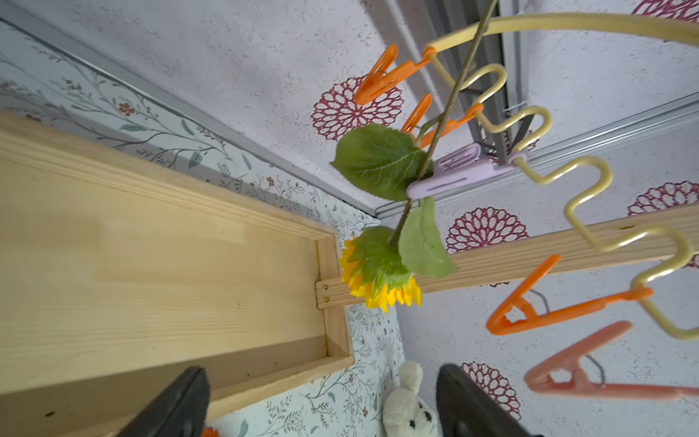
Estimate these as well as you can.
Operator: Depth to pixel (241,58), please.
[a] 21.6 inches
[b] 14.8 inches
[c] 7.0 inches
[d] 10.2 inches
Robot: b
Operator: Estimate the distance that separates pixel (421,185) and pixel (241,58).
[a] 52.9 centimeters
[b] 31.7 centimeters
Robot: b
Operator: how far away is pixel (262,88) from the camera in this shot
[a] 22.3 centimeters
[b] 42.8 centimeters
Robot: b
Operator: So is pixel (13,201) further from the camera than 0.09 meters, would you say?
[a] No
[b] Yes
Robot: b
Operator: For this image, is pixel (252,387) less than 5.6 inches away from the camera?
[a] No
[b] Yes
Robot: a
